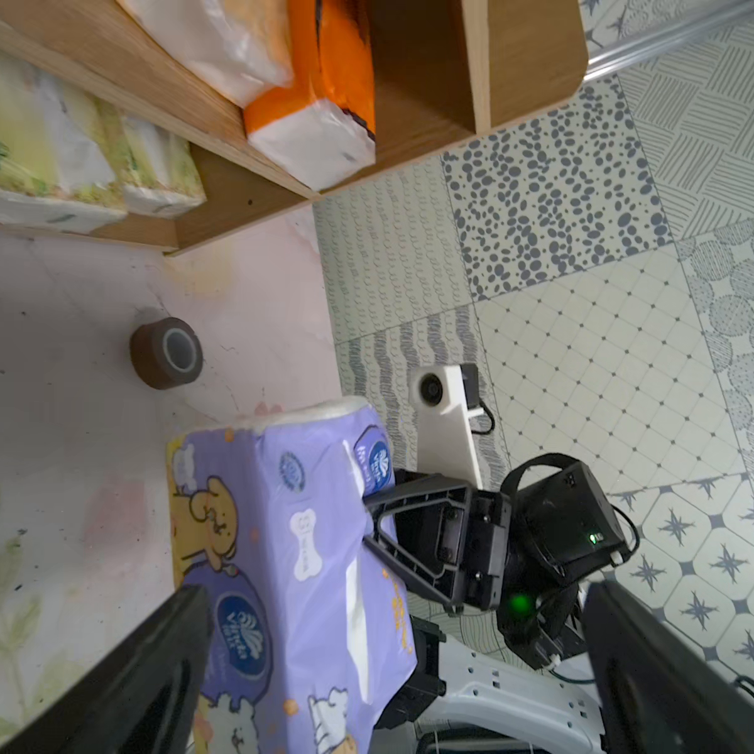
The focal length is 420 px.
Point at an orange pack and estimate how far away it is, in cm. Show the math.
Location: (311, 121)
Opposite edges: (262, 95), (374, 95)
Span in the image = 374 - 262 = 112 px
Real span ≈ 7.4 cm
Distance from the camera = focal length × real span / span in the image = 420 × 7.4 / 112 = 27.8 cm
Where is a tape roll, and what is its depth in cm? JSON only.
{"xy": [164, 347], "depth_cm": 36.0}
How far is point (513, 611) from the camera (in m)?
0.336
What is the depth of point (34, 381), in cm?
28.0
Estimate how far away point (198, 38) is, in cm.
19.6
